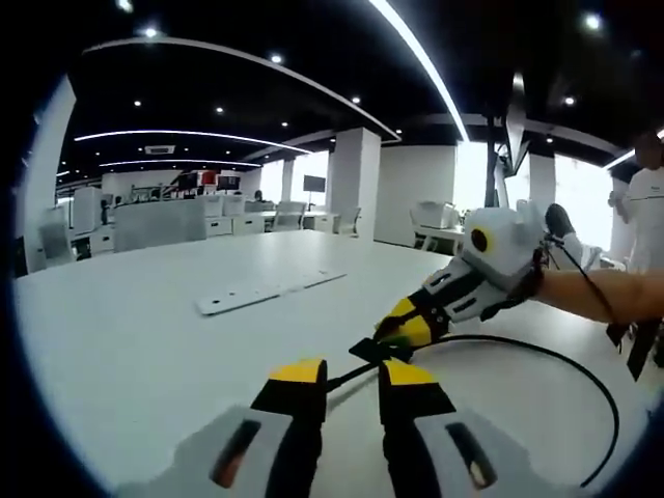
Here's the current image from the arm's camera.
In this shot, the vertical image direction of the pillar with respect to the flat white strip is up.
Pushing the flat white strip to the pillar moves it, in depth from the camera, farther
